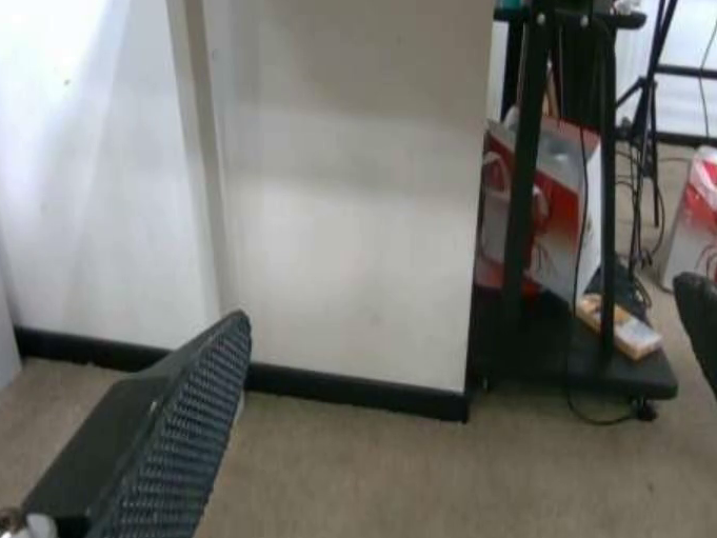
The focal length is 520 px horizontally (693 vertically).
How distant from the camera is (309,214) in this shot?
89.6 cm

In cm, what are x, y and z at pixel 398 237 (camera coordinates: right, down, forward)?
(7.2, -3.9, 87.9)

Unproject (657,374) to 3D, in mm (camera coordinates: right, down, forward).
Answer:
(591, 157, 953)

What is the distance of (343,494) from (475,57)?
0.557 m

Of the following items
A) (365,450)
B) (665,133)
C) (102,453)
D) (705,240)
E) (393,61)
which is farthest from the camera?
(665,133)

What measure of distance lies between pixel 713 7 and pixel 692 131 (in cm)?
47.4

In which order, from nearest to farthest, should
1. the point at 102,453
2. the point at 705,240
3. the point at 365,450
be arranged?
the point at 102,453 < the point at 365,450 < the point at 705,240

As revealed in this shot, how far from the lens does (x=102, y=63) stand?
34.77 inches

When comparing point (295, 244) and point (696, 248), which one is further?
point (696, 248)

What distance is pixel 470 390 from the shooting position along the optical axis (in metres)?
0.990

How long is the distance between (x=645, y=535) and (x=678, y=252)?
0.779m

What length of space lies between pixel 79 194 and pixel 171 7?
1.269 feet

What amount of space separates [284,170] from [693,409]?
2.919ft

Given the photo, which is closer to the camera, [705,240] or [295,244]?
[295,244]

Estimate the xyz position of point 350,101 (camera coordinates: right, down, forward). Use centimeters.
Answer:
(-1.0, -19.7, 82.0)

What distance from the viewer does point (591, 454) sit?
89.9cm

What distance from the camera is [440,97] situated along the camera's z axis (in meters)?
0.791

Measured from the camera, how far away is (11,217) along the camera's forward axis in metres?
1.009

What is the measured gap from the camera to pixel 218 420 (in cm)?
10.4

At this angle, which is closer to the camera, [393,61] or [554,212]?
[393,61]

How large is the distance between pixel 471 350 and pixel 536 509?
0.894 feet

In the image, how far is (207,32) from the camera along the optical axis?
2.724ft

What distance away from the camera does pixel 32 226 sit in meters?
1.009
